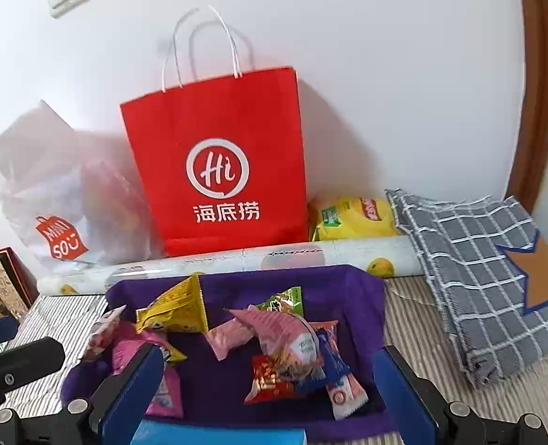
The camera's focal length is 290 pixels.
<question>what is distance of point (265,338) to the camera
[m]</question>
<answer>0.225 m</answer>
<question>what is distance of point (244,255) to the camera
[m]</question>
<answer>0.381 m</answer>
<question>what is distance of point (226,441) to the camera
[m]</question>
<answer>0.163 m</answer>
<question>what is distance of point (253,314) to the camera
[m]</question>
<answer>0.240 m</answer>
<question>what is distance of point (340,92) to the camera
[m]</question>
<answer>0.410 m</answer>
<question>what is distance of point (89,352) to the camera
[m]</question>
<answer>0.247 m</answer>
